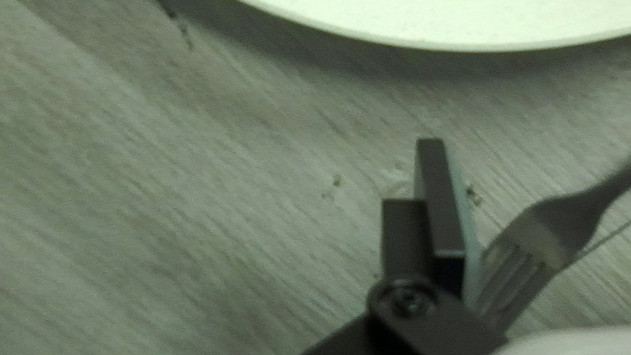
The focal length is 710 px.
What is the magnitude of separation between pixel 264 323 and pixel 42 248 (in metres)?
0.074

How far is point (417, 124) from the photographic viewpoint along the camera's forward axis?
7.68 inches

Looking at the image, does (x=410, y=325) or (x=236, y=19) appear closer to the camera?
(x=410, y=325)

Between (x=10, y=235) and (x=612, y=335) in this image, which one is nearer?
(x=612, y=335)

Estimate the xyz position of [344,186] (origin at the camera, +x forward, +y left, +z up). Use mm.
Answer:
(208, -9, -3)

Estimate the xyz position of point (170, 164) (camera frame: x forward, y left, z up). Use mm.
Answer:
(210, 42, 4)

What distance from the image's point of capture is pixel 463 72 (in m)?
0.186

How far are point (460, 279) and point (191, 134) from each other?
0.374 ft

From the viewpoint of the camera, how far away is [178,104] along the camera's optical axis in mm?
200

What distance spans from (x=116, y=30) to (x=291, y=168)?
6.0 centimetres

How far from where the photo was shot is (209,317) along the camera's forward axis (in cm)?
23.9

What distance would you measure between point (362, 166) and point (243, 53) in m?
0.046

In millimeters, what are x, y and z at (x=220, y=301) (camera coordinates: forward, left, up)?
(235, 30, -41)

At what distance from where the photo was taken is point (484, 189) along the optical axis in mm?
203

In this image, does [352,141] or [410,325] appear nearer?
[410,325]

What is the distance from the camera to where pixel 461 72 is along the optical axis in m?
0.186

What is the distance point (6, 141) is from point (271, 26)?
0.087 meters

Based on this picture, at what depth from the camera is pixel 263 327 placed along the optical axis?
239 mm

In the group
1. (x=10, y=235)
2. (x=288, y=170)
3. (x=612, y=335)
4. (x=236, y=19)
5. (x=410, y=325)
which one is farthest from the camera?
(x=10, y=235)

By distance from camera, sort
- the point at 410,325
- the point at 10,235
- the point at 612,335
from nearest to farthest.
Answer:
the point at 612,335, the point at 410,325, the point at 10,235

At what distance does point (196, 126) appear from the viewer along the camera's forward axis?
0.203 m

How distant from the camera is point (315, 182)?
0.683 ft

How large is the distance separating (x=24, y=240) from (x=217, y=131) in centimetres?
7.6
